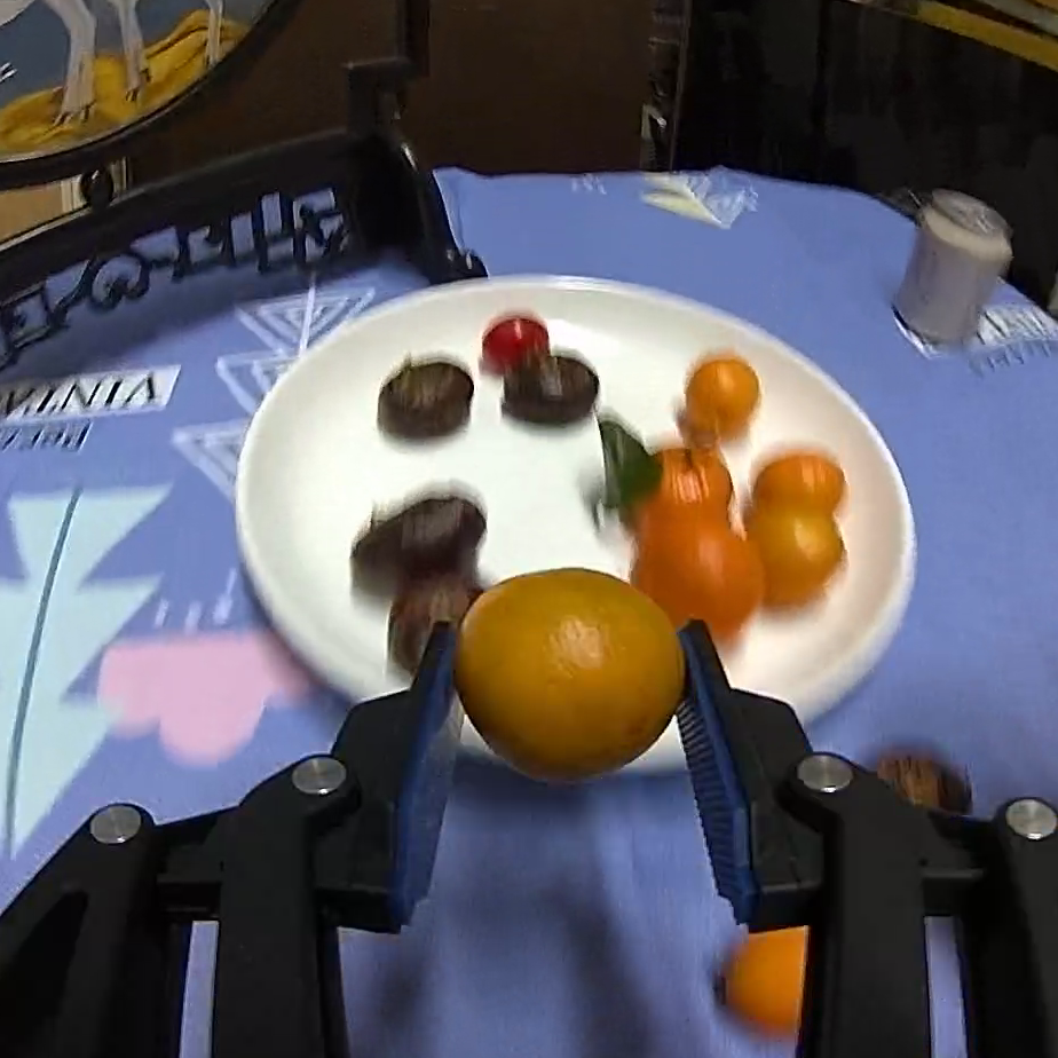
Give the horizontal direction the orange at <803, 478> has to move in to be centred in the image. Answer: Left
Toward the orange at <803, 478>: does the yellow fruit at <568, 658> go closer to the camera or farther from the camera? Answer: Farther
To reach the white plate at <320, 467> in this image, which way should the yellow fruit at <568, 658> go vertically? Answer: Up
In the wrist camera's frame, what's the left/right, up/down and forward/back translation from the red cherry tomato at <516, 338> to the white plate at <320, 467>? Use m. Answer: Left by 0.074 meters, down by 0.059 meters, back by 0.055 meters
